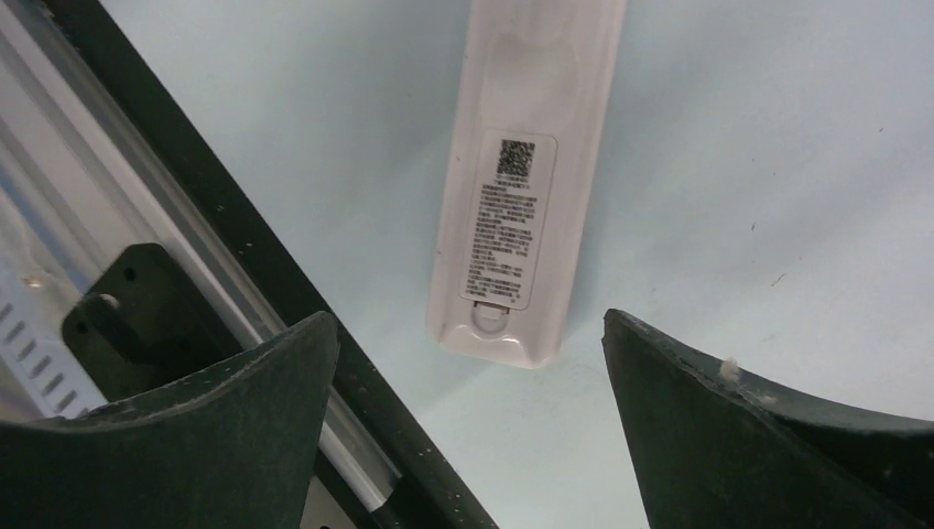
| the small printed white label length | 56 millimeters |
